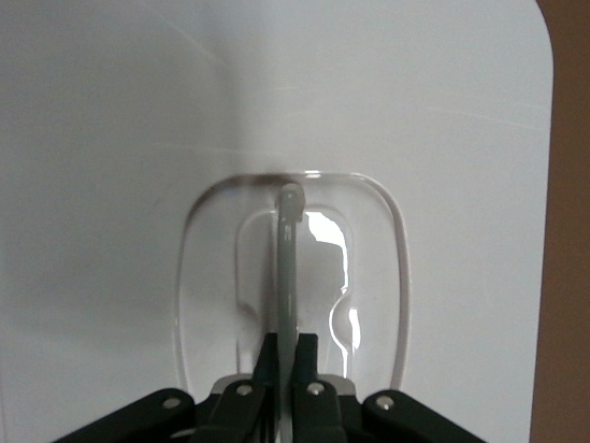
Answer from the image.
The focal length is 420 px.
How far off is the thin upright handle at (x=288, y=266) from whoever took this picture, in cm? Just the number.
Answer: 17.4
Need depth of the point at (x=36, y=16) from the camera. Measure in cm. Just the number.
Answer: 17.8
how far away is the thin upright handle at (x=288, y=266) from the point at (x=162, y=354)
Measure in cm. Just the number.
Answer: 8.0
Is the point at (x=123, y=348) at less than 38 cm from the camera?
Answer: yep
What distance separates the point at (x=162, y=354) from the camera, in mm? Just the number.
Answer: 202
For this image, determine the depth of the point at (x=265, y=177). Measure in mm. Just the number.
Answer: 204
